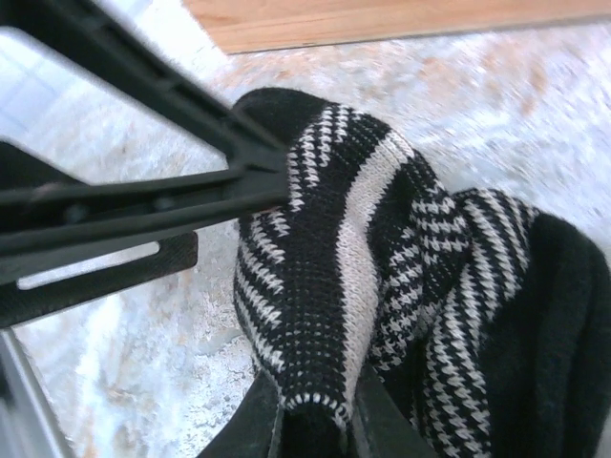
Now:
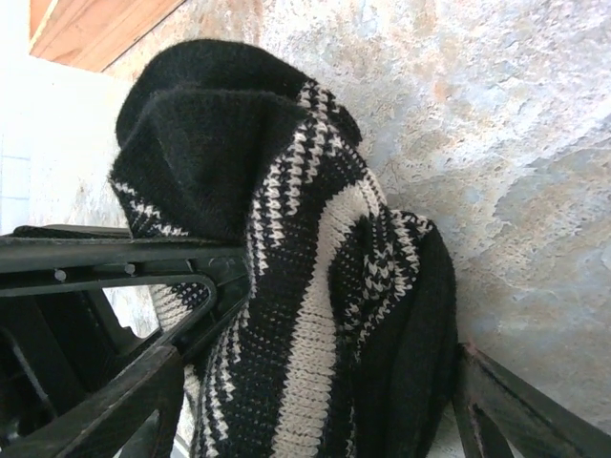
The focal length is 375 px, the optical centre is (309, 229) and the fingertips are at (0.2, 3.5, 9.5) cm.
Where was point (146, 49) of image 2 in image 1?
[317, 58]
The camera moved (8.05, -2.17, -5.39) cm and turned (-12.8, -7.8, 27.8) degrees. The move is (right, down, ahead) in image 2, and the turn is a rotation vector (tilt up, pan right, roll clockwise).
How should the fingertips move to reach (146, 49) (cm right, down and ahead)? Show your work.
Match in image 1: (317, 58)
Lens distortion: small
Corrected for the turn = (317, 58) rotated by (12.8, 7.8, -27.8) degrees = (257, -46)
Parallax in x = 257 - 146 = 111 px
Pixels from centre = 257 - 309 = -52 px
Depth = (focal length * move right - pixels from centre * move ahead) / parallax = (375 * 8.05 - (-52) * (-5.39)) / 111 = (3018.75 - 280.28) / 111 = 2738.47 / 111 = 24.7 cm
Right of the camera: about -10.9 cm
Down from the camera: about -12.0 cm
From the fingertips = (right, down, depth) - fingertips = (-10.9, -12.0, 24.7) - (0.2, 3.5, 9.5) = (-11.1, -15.5, 15.2) cm
Between the fingers? no
